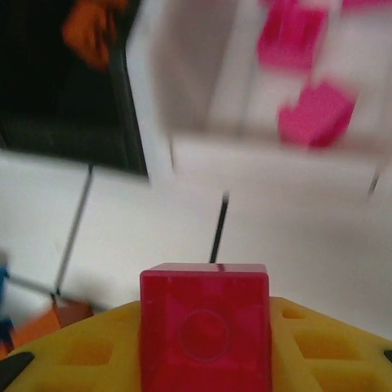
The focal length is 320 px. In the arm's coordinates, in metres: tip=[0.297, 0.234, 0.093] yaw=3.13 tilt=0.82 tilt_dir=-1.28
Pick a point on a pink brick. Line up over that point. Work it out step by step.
Pink brick: pixel (205, 327)
Spot straight below the gripper: (204, 318)
Gap right in the picture ≈ 0.008 m
Gap up in the picture ≈ -0.001 m
Picture right, in the arm's axes = (cos(yaw), sin(yaw)) = (cos(3.13), sin(3.13)) = (-1.000, 0.012)
Picture up, in the arm's axes = (-sin(yaw), cos(yaw)) = (-0.012, -1.000)
Move = gap right × picture right + gap up × picture up = 0.008 × (-1.000, 0.012) + (-0.001) × (-0.012, -1.000) = (-0.008, 0.001) m
New position = tip + move = (0.297, 0.234) + (-0.008, 0.001) = (0.289, 0.235) m
Length of the move = √((-0.008)² + 0.001²) = 0.008 m
Lined up before moving (within 0.02 m)? 0.008 < 0.02, so yes
